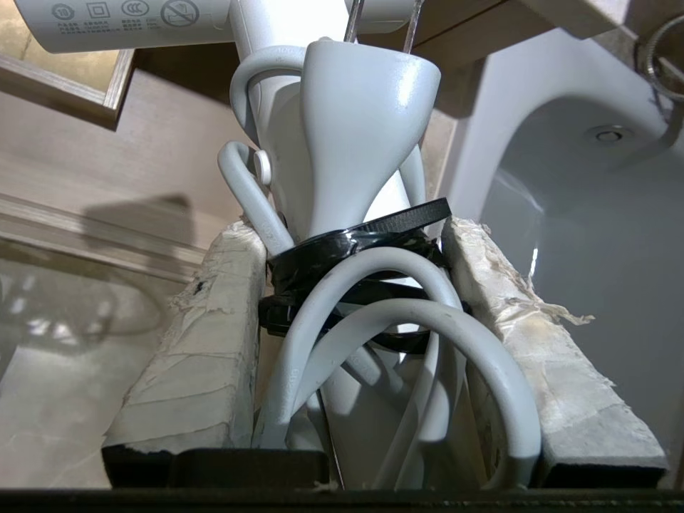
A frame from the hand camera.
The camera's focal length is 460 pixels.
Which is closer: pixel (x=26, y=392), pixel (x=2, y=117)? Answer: Pixel (x=2, y=117)
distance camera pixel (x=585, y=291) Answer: 111.3 cm
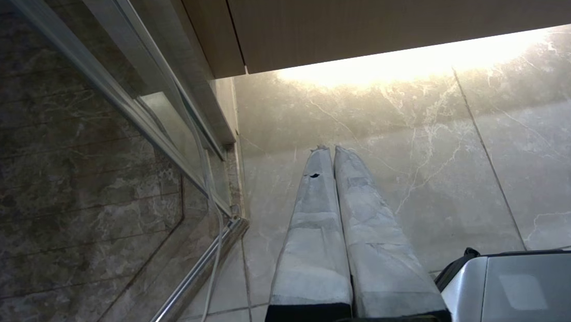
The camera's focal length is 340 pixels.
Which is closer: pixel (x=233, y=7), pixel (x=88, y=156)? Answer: Pixel (x=233, y=7)
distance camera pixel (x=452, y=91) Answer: 81.6 cm
